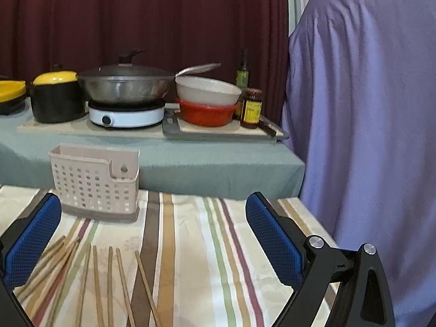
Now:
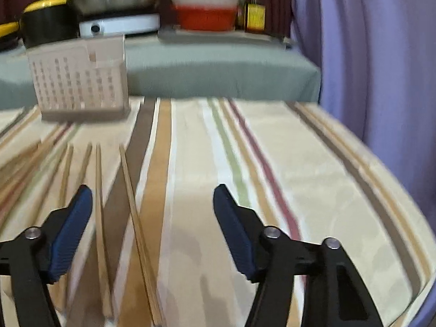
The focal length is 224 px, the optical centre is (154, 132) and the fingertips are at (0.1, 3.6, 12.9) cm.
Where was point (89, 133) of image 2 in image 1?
[107, 233]
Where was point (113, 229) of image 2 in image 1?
[140, 319]
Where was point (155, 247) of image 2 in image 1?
out of view
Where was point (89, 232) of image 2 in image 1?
[124, 321]
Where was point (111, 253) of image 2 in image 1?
out of view
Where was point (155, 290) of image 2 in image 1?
out of view
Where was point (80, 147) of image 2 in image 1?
[102, 248]
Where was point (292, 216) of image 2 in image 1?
[259, 310]
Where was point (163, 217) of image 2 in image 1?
[173, 311]
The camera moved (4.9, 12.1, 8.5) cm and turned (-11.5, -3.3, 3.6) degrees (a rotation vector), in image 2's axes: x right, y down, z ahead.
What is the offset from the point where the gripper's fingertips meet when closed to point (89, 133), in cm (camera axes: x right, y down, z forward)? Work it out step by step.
In image 1: (107, 233)
Lens distortion: too large to triangulate
Depth by eye ≈ 36.3 cm
Right of the camera ≈ -10.8 cm
Down from the camera ≈ 0.1 cm
From the fingertips = (right, down, depth) - fingertips = (-10.8, 0.1, 36.3) - (0.1, 3.6, 12.9) = (-10.9, -3.5, 23.4) cm
Would the fingertips close on that exact spot? no
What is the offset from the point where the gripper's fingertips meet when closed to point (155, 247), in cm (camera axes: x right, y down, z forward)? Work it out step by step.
In image 1: out of view, so can't triangulate
Depth by eye ≈ 17.4 cm
Right of the camera ≈ 0.1 cm
Down from the camera ≈ 9.9 cm
From the fingertips = (right, down, depth) - fingertips = (0.1, 9.9, 17.4) - (0.1, 3.6, 12.9) = (0.0, 6.3, 4.5) cm
Would the fingertips close on that exact spot? no
